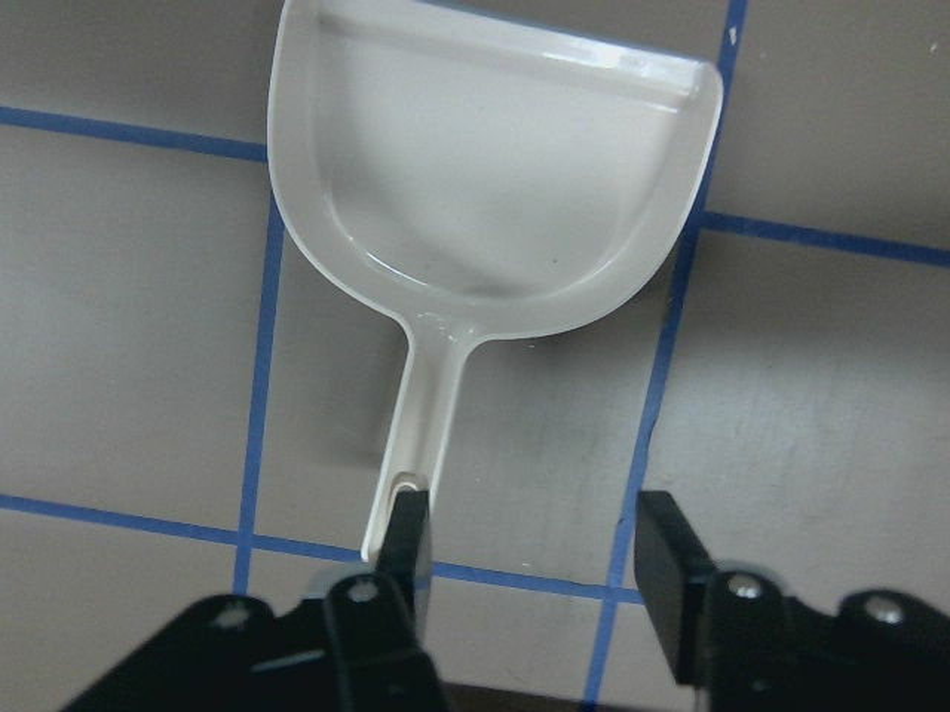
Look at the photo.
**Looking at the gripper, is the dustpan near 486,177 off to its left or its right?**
left

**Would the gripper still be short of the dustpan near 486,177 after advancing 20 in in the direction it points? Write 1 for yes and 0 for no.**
0

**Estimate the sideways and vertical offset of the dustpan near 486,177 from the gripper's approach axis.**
left by 0.7 in and up by 3.5 in

